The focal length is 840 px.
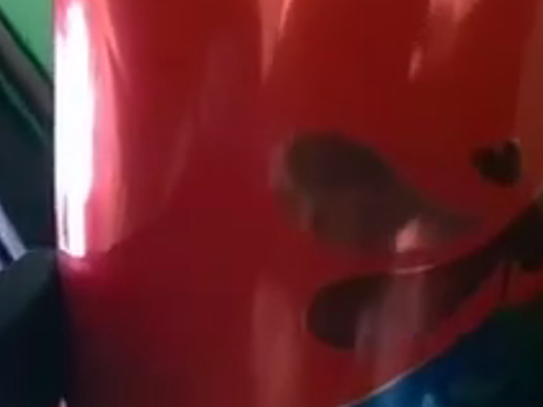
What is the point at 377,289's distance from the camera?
2.92 inches

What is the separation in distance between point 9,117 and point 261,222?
13.8 centimetres

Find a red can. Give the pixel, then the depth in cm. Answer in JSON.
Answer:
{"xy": [348, 137], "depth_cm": 6.9}

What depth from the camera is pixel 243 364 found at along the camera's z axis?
0.08 m

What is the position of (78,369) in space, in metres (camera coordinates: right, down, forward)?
(-0.021, 0.018, 0.091)

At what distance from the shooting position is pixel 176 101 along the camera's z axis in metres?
0.07

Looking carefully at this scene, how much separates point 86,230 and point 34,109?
0.12m

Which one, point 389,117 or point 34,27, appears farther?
point 34,27

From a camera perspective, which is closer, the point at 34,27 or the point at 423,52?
the point at 423,52

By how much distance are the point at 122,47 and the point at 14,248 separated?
4.63 inches

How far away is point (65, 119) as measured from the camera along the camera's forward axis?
0.270 feet

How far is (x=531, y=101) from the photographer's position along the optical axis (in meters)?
0.07

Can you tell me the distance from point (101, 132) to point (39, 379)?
0.03m

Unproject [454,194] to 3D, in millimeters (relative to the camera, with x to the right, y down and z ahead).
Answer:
(15, -1, 72)

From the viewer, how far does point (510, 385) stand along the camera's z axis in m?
0.08

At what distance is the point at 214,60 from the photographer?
6.8 centimetres

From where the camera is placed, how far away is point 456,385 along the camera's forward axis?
0.08 m
